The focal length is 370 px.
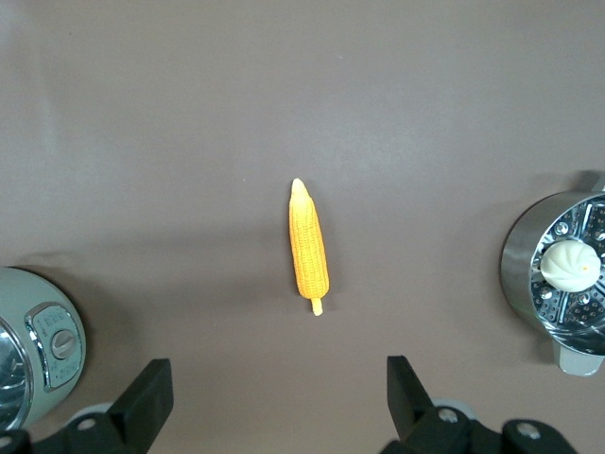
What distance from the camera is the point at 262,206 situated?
1.889ft

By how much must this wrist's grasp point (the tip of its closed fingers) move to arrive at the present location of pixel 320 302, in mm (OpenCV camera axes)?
(36, 55, 409)

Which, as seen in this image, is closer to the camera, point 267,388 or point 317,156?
point 317,156

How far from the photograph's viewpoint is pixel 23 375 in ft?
1.558

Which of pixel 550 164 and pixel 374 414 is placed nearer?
pixel 550 164

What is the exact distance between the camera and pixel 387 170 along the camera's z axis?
22.24 inches

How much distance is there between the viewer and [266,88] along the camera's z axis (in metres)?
0.552

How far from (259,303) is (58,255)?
0.336 m

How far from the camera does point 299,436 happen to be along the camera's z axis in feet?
2.037

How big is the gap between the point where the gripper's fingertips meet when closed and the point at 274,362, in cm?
47.3

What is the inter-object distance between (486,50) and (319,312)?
469 millimetres

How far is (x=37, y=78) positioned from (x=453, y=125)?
63.9cm

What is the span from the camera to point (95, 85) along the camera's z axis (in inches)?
21.83

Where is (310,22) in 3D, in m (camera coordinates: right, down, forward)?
(0.008, -0.306, 0.538)

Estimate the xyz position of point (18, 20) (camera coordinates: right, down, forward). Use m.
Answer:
(-0.428, -0.311, 0.544)

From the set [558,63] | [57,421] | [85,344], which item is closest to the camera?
[558,63]

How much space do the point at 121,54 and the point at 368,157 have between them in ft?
1.330

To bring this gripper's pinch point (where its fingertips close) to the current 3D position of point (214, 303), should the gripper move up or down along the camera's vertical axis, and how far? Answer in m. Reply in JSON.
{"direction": "down", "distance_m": 0.062}

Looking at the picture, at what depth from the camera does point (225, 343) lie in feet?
1.978

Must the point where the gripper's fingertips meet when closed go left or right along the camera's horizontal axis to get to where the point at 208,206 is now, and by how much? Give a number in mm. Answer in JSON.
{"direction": "left", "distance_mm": 141}

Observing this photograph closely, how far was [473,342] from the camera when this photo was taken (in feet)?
1.958

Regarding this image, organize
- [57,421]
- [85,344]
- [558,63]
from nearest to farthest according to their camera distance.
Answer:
[558,63] < [85,344] < [57,421]

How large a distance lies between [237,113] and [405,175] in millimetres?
274

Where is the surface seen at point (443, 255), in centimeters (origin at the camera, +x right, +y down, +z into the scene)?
(22.1, 4.3, 58.0)

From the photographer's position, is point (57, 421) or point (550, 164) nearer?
point (550, 164)

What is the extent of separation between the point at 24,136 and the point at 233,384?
516mm

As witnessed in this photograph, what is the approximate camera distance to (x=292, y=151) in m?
0.564
